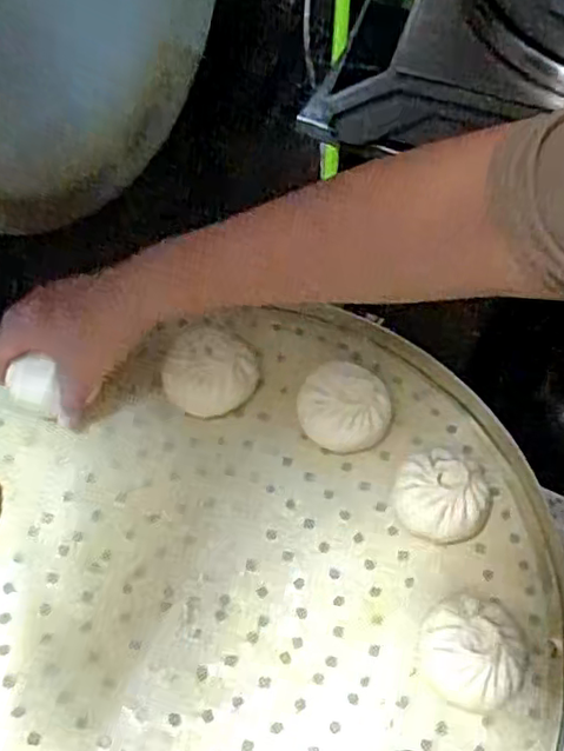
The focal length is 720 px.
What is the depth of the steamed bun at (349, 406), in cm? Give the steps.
Edge pixels: (296, 407), (392, 408)
Real size ~ 7.1 cm
Size in pixels = sqrt((392 - 296)**2 + (408 - 407)**2) = 96 px
Distance from the camera = focal length * real size / size in pixels = 720 * 7.1 / 96 = 53.2 cm
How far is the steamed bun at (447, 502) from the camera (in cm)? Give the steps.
Edge pixels: (391, 496), (491, 496)
Real size ~ 6.9 cm
Size in pixels = 491 - 391 = 100 px
Distance from the camera = focal length * real size / size in pixels = 720 * 6.9 / 100 = 49.7 cm
